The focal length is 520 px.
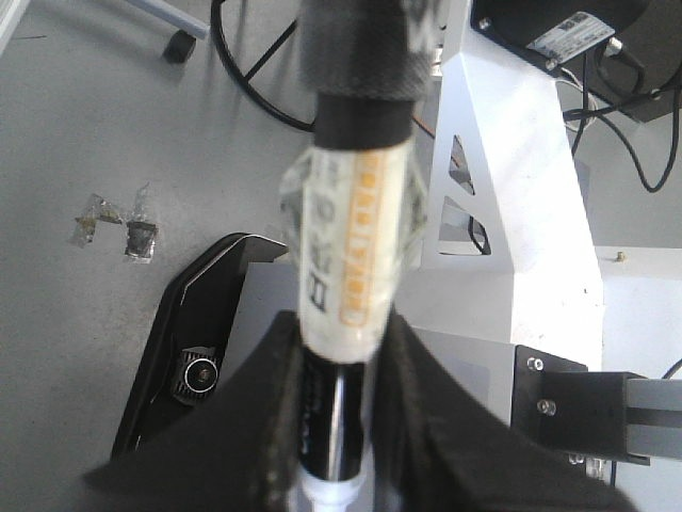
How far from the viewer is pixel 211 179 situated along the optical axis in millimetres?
1011

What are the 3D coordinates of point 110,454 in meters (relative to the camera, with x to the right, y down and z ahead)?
(-0.367, 0.352, 0.834)

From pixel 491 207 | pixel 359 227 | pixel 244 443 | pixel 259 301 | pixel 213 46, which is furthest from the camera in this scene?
pixel 213 46

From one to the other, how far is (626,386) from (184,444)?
28.5cm

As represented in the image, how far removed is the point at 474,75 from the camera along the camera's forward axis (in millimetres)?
389

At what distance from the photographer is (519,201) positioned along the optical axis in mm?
450

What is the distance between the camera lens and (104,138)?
933 millimetres

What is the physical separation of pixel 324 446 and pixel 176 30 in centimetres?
105.9

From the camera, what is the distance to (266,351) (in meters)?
0.103

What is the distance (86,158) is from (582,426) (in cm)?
87.3

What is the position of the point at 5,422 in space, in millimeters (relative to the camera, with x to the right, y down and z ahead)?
(-500, 283, 783)

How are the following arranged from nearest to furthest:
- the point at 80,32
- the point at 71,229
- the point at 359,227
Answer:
1. the point at 359,227
2. the point at 71,229
3. the point at 80,32

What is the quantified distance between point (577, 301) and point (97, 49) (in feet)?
2.961

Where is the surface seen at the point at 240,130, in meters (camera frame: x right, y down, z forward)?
(-0.207, -0.207, 1.066)

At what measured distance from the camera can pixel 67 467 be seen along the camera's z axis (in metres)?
0.805

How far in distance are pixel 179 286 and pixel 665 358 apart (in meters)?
0.705

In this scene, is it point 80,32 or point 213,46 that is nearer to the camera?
point 80,32

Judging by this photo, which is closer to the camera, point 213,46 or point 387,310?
point 387,310

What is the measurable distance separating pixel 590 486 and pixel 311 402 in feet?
0.188

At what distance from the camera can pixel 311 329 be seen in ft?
0.342

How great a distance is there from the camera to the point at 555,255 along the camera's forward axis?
491 millimetres

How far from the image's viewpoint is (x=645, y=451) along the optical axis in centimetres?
27.0

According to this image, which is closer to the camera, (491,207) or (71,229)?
(491,207)
